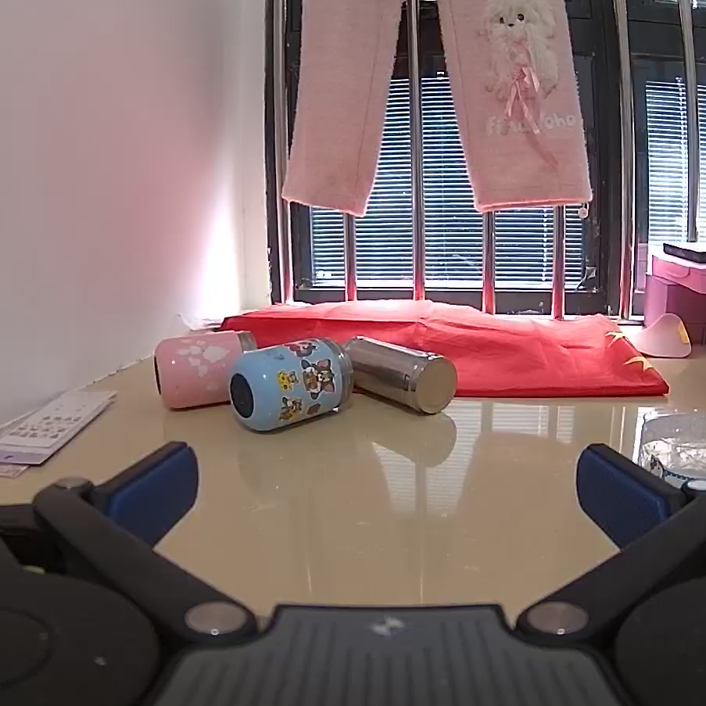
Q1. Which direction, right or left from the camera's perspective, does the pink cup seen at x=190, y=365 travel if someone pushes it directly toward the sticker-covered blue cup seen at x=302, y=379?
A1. Right

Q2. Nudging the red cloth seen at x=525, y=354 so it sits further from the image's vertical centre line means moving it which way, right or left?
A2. Right

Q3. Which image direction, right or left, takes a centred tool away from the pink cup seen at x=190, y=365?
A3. Right

